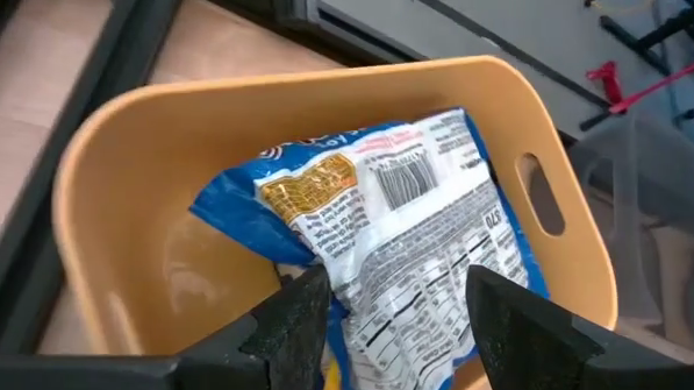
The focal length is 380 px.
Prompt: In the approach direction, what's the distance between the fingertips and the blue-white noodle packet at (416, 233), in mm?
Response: 34 mm

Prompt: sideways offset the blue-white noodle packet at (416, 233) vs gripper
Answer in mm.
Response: 10 mm to the right

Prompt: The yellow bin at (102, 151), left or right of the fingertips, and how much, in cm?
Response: 8.0 cm to the left

